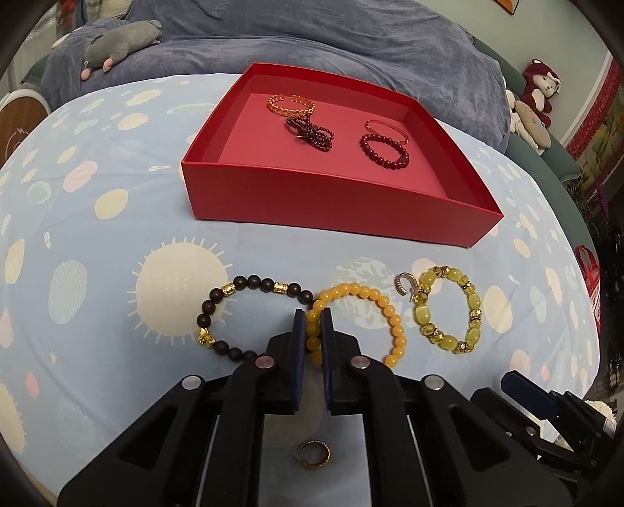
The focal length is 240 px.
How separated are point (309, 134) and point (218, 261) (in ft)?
0.519

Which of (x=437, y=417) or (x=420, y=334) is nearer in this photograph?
(x=437, y=417)

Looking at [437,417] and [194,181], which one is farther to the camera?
[194,181]

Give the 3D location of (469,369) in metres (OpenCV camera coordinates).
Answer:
(0.115, 0.085, 0.133)

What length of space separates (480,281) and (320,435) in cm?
18.2

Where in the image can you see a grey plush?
(117, 43)

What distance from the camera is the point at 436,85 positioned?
77.2 centimetres

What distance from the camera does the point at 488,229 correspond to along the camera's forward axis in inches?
6.69

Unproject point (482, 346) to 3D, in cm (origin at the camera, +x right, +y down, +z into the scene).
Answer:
(13.5, 7.4, 14.5)

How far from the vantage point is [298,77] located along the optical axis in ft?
0.855

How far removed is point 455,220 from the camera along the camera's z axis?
16.0 centimetres

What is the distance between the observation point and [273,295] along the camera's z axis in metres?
0.137

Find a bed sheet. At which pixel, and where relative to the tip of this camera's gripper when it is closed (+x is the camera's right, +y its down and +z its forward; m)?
[117,242], offset (-0.137, -0.042, -0.003)

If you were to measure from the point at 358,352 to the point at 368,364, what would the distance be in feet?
0.043

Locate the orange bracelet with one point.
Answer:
(389, 316)

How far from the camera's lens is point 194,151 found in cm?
12.5

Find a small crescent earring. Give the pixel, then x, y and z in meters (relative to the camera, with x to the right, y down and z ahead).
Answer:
[403,283], at (0.065, 0.021, 0.161)

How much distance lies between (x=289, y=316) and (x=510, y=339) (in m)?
0.200

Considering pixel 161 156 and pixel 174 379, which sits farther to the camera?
pixel 161 156

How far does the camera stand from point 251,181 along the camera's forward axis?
0.126m

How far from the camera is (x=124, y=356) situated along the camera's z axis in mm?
95

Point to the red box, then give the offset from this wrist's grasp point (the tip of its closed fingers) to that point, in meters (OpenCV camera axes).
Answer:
[331, 207], offset (0.012, -0.063, 0.017)

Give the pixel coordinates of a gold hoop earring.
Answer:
(313, 454)
